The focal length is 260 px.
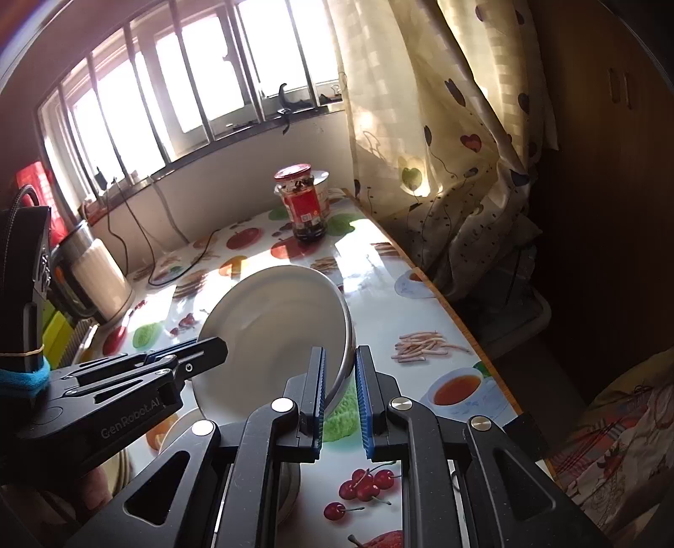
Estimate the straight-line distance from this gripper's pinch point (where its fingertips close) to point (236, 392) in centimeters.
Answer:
7.7

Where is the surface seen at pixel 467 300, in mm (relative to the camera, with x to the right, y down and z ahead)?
(338, 37, 606)

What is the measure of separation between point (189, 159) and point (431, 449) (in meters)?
0.73

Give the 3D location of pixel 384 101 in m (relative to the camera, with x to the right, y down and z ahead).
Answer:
(0.092, -0.357, 0.402)

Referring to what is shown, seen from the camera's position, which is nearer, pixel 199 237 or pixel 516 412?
pixel 516 412

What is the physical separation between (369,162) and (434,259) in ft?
0.86

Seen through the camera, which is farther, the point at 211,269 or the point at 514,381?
the point at 514,381

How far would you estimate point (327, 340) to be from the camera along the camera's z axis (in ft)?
0.49

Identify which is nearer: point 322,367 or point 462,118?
point 322,367

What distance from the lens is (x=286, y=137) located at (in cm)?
56.3

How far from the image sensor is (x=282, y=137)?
56.0 centimetres

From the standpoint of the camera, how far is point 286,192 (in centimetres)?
40.7

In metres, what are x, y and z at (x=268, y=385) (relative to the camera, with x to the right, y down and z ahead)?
(-0.045, 0.065, 0.157)

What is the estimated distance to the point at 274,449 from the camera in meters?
0.06

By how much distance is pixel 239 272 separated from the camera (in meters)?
0.45

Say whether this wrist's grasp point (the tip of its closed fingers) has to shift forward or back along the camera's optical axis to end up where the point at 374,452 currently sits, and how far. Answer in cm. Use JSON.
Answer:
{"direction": "back", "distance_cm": 6.5}

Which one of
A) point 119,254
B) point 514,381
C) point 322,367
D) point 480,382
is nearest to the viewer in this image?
point 322,367

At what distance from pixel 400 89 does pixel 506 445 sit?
0.52 m

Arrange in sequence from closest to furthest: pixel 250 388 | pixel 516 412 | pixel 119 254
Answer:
pixel 250 388
pixel 516 412
pixel 119 254

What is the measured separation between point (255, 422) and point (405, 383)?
200mm

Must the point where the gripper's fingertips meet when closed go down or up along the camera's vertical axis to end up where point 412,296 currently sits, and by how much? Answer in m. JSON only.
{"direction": "up", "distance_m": 0.024}

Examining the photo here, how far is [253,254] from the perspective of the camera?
19.19 inches

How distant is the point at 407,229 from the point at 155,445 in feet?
1.99

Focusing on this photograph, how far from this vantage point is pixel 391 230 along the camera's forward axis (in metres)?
0.59

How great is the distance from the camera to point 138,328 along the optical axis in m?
0.40

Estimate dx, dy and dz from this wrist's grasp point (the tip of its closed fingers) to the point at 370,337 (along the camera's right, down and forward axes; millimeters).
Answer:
(37, 21, 157)

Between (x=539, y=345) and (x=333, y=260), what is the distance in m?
0.89
